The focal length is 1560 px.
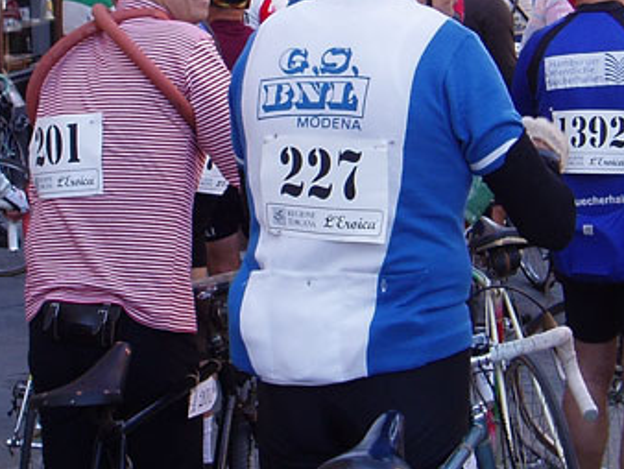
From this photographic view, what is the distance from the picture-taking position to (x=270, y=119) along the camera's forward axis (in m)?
2.87

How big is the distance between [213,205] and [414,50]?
2.48 meters

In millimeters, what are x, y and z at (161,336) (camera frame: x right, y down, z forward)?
(-348, 237, 3605)

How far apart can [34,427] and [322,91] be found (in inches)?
74.0

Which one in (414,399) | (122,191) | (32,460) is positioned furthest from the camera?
(32,460)

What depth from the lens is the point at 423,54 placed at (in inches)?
108

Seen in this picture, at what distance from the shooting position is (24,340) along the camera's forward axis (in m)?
8.02

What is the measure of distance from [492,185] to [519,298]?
2.67 meters

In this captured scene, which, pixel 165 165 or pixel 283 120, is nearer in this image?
pixel 283 120

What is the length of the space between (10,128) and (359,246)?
380 inches

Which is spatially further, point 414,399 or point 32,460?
point 32,460

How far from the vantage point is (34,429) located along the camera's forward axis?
14.2 feet

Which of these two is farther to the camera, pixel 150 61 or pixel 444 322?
pixel 150 61

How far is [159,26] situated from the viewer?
372cm

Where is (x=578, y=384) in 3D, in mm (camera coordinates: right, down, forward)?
(536, 302, 3139)

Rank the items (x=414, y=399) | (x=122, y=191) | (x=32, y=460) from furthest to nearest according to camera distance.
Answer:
(x=32, y=460), (x=122, y=191), (x=414, y=399)

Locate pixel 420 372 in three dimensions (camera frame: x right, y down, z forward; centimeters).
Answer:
(19, 25, 282)

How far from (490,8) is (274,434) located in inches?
192

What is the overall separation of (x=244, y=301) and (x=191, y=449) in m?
0.88

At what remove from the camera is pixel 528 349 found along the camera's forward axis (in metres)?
3.21

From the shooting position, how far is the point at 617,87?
4.67m

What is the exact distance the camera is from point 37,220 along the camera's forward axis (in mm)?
3711

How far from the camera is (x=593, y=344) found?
4.86 m
